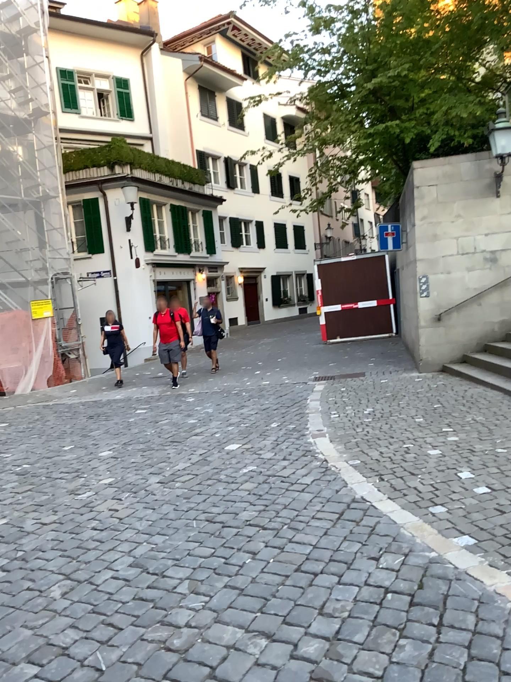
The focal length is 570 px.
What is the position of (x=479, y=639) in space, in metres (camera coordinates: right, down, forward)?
(0.90, 1.22, 2.26)

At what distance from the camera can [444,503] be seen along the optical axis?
364 cm

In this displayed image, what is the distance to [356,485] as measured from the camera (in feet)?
13.7

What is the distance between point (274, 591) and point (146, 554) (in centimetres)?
91

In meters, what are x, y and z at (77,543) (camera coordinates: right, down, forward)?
(-1.10, 1.30, 3.52)

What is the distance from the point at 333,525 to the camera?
11.5 feet

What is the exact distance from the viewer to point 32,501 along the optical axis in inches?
173

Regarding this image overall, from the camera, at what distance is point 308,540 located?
3.30 metres

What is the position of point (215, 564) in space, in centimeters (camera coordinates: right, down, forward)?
(-21, 126, 308)

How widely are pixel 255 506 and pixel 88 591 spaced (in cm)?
135

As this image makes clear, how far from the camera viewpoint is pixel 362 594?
2.65 m

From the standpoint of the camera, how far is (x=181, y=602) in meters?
2.73

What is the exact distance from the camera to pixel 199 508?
3965mm

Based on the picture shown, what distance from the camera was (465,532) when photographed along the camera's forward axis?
126 inches
